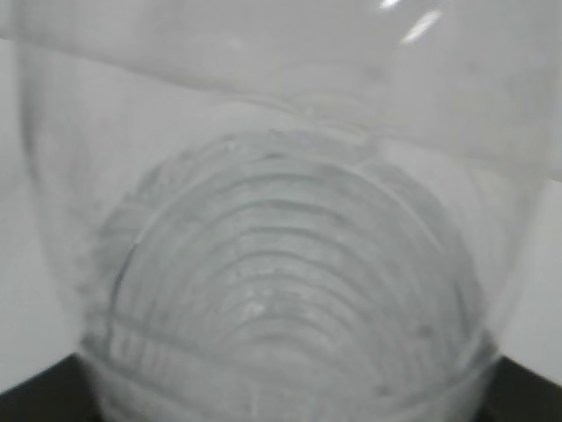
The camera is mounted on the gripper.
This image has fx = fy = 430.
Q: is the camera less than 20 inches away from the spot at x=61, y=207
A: Yes
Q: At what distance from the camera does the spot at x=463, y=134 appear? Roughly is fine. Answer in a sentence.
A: It's 16 inches away.
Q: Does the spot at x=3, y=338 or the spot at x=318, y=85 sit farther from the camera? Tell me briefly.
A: the spot at x=318, y=85
